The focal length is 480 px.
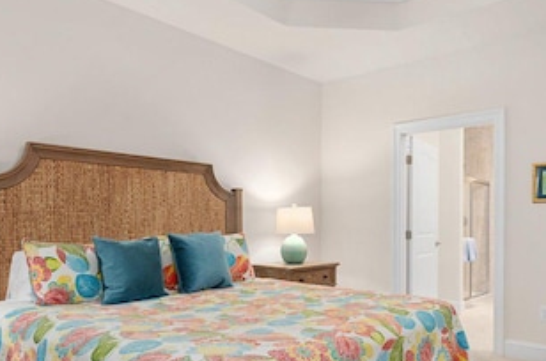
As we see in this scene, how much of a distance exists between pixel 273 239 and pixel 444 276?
2.24 meters

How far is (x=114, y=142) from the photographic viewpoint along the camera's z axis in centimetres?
376

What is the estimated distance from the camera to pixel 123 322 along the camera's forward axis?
2.25 meters

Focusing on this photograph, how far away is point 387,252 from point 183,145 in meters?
2.28

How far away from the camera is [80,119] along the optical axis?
3577 mm

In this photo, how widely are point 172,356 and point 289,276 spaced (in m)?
2.65

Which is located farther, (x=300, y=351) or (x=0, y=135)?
(x=0, y=135)

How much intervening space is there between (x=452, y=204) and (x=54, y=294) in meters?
4.57

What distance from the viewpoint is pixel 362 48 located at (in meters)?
4.46

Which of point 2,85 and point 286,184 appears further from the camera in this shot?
point 286,184

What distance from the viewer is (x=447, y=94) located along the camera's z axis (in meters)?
4.46

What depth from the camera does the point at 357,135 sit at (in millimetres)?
5199

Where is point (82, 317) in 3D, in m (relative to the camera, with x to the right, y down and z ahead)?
(-0.90, 0.67, 2.36)

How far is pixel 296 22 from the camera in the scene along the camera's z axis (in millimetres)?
3992

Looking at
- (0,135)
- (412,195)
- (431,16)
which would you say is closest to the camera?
(0,135)

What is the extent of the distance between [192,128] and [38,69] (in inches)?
49.9

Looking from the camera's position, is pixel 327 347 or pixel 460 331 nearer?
pixel 327 347

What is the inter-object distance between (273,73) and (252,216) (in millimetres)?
1500

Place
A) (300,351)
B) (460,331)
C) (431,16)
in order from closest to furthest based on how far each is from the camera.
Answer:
(300,351) < (460,331) < (431,16)

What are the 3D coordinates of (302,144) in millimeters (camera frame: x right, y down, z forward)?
(342, -386, 5289)

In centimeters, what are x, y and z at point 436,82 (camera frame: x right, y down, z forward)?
(159, -93, 455)

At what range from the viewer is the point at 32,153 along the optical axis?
10.6ft

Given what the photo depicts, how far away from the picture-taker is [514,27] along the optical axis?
3842 millimetres
